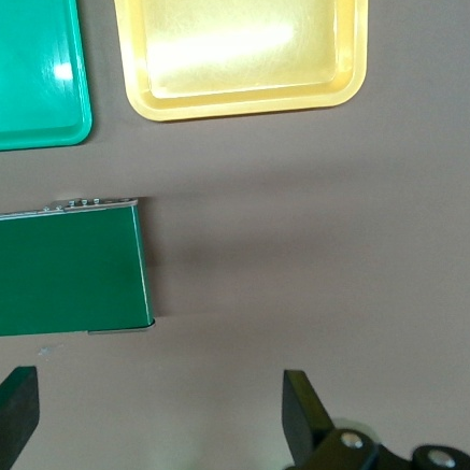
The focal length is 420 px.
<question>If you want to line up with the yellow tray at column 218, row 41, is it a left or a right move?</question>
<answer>Pretty sure it's right.</answer>
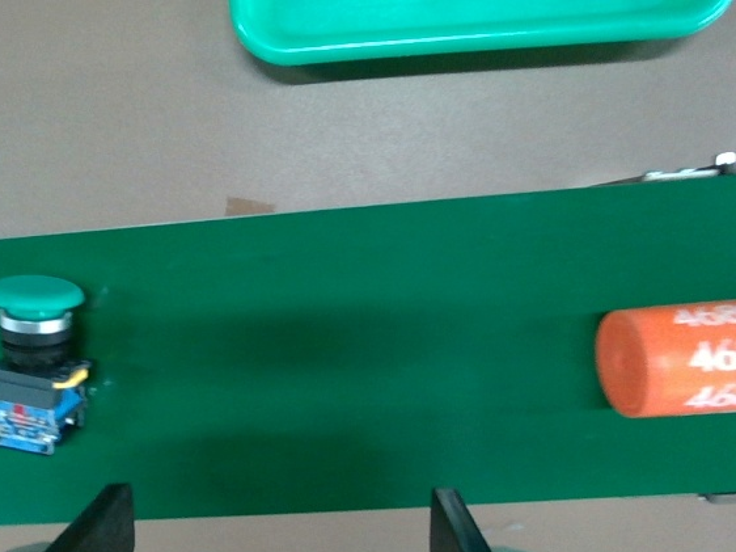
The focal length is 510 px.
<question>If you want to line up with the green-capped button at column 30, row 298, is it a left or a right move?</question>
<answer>Pretty sure it's left.</answer>
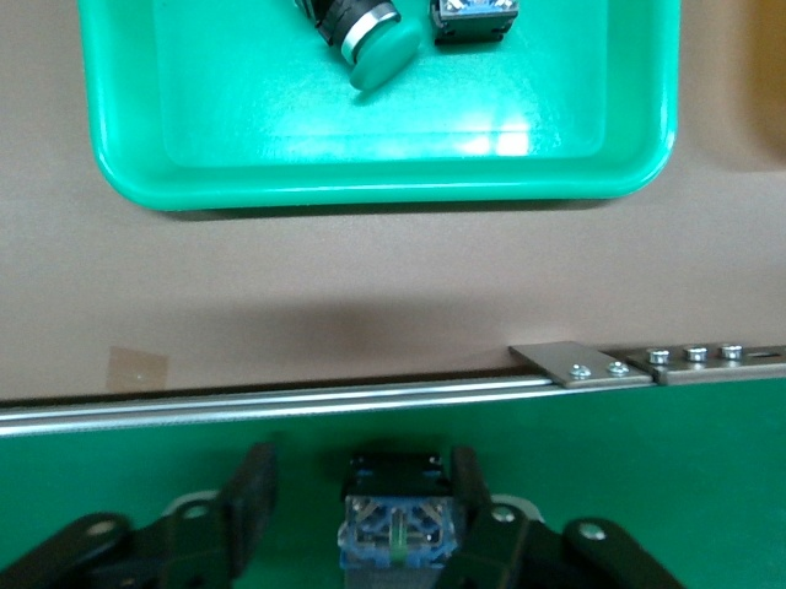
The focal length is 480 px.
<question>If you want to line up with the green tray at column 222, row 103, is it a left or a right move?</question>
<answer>Pretty sure it's left.</answer>
